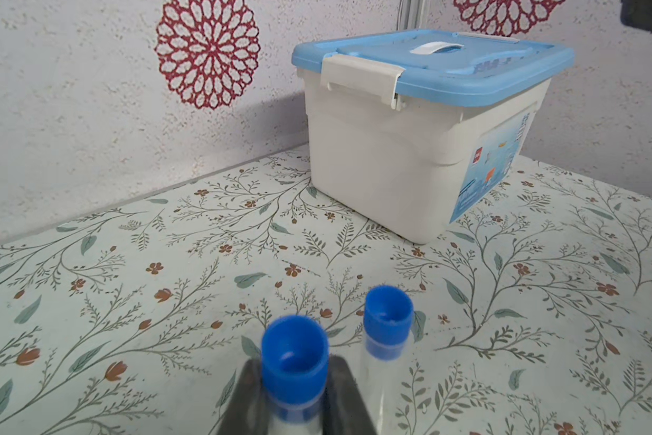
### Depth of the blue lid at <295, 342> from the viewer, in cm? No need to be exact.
Roughly 8cm.

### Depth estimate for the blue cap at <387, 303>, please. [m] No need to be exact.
Close to 0.12m.

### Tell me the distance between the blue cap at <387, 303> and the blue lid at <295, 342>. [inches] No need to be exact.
About 2in, straight-line.

